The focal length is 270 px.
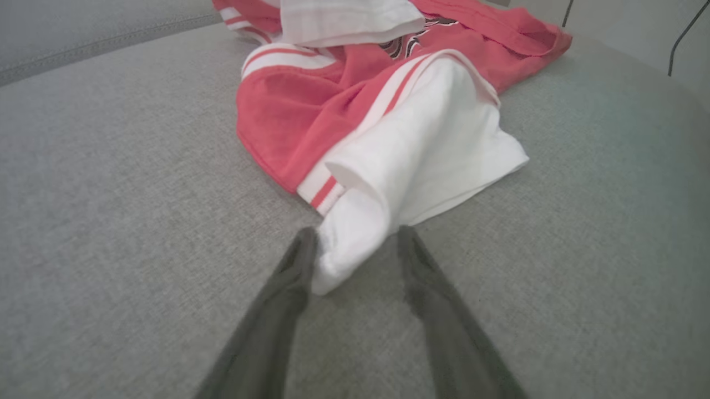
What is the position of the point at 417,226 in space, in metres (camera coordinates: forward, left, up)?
(0.121, -0.028, -0.007)

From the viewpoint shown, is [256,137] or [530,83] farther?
[530,83]

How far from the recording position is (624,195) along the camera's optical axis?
0.521ft

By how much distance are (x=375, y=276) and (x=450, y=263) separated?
0.033 m

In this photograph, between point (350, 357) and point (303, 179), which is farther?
point (303, 179)

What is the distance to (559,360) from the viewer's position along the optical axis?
98 millimetres

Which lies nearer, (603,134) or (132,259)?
(132,259)

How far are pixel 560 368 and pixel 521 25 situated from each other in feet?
0.920

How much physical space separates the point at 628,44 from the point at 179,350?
0.922 m

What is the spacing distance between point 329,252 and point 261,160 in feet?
0.178

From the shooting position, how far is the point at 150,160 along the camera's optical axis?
0.127 meters

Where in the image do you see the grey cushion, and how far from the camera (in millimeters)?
[111,194], 113 millimeters

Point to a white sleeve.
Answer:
(427, 149)

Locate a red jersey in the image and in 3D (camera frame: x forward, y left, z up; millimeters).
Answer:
(289,111), at (125, 30, 46)

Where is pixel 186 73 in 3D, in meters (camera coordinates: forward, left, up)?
(0.181, 0.115, 0.094)

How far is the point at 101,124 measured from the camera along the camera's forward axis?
0.142m

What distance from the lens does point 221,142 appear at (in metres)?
0.138

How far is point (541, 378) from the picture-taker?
0.094 meters

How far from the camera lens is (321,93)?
0.457 feet

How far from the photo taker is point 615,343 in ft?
0.348
